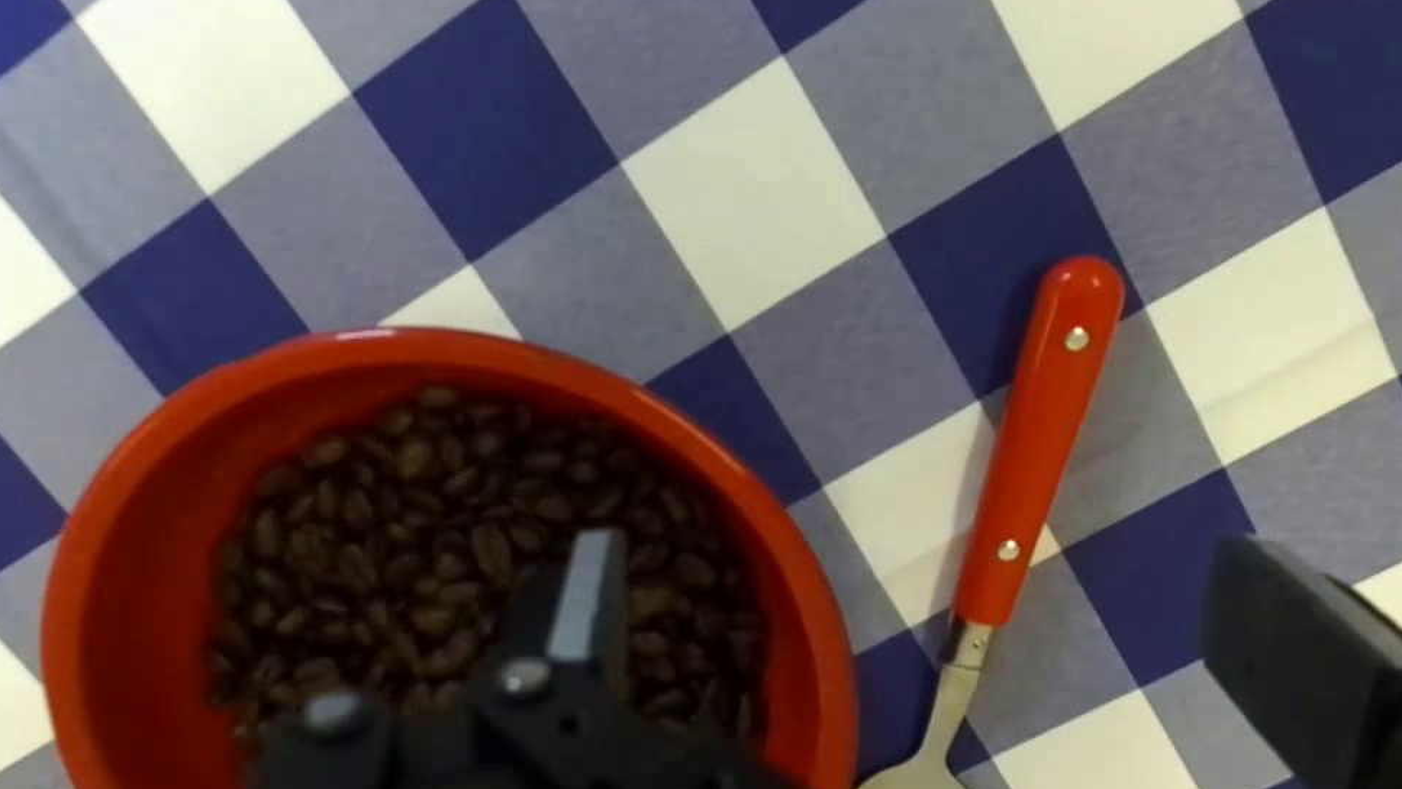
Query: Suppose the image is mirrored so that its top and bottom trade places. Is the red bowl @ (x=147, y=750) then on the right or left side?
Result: left
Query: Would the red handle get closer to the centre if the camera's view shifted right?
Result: yes
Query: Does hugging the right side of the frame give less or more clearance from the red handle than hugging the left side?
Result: less
